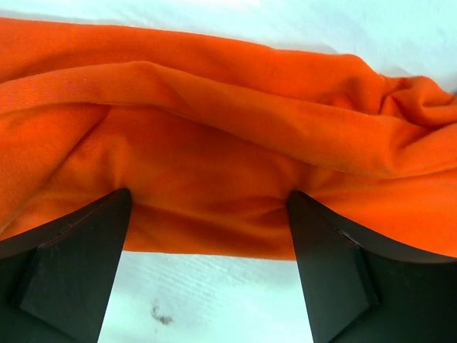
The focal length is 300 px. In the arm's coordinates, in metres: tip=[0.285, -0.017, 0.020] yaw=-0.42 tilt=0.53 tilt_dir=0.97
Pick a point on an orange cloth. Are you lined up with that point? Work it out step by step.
Orange cloth: at (211, 126)
Spot straight below the gripper: (208, 196)
Error right in the picture ≈ 0.001 m
Error up in the picture ≈ 0.037 m
Picture right, in the arm's axes = (cos(yaw), sin(yaw)) = (cos(-0.42), sin(-0.42)) = (0.913, -0.408)
Picture up, in the arm's axes = (-sin(yaw), cos(yaw)) = (0.408, 0.913)
Move = error right × picture right + error up × picture up = 0.001 × (0.913, -0.408) + 0.037 × (0.408, 0.913) = (0.016, 0.033) m
Goal = tip + move = (0.285, -0.017) + (0.016, 0.033) = (0.301, 0.016) m
Distance to move = √(0.016² + 0.033²) = 0.037 m
Lined up (within 0.02 m)? 0.037 ≥ 0.02, so no
